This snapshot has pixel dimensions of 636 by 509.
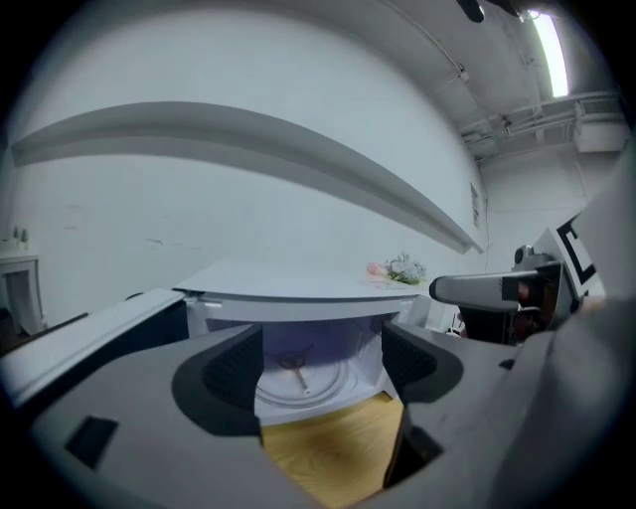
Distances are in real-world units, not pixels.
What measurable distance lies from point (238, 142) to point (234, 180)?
0.580ft

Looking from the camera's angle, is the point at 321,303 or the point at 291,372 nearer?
the point at 321,303

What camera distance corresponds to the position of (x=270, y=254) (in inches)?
23.14

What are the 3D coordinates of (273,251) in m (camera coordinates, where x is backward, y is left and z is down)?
(-0.592, 0.189, -0.007)

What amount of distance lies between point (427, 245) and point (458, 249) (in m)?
0.853

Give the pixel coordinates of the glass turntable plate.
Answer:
[308, 383]

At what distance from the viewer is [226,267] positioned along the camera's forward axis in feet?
0.764

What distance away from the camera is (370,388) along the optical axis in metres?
0.230

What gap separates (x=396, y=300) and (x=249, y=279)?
0.222 metres

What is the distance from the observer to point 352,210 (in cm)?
74.0

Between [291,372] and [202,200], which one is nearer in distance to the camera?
[291,372]

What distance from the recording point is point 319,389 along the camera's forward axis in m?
0.221

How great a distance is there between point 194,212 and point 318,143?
556 mm

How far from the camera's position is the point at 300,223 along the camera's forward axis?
63.3cm

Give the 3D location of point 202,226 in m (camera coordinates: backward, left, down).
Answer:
(-0.472, 0.442, -0.099)

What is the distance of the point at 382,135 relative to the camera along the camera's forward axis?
0.613 m

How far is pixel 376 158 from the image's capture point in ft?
1.937

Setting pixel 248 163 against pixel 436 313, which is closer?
pixel 436 313
